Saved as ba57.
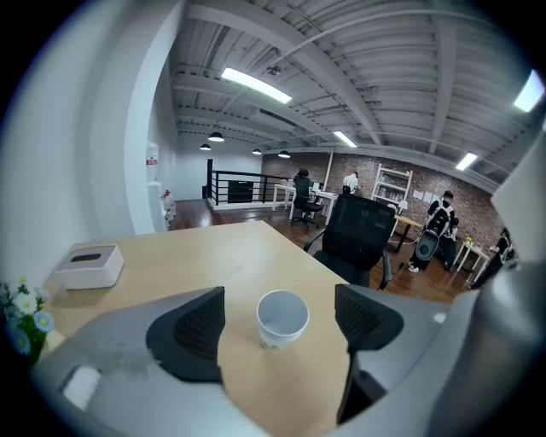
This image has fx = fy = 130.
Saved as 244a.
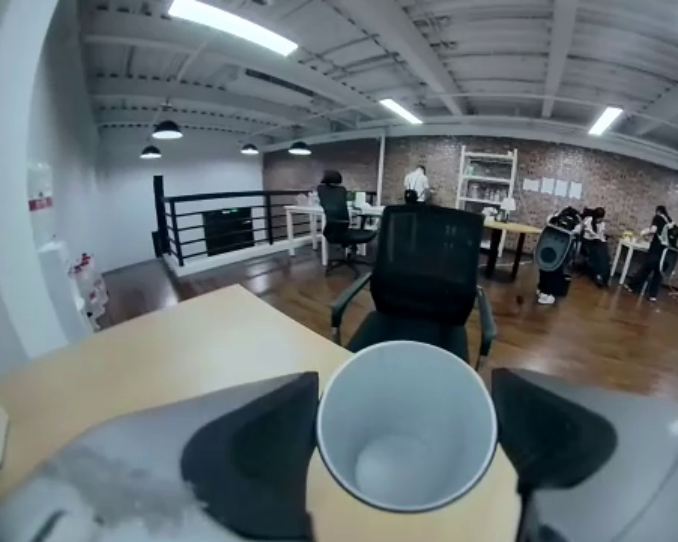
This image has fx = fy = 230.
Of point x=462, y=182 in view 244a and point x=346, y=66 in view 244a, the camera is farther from point x=462, y=182 in view 244a.
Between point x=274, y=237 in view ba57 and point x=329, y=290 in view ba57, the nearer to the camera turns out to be point x=329, y=290 in view ba57.
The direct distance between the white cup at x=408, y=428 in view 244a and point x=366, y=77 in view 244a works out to 4.0 m.
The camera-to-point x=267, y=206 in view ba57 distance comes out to 3.6 m.
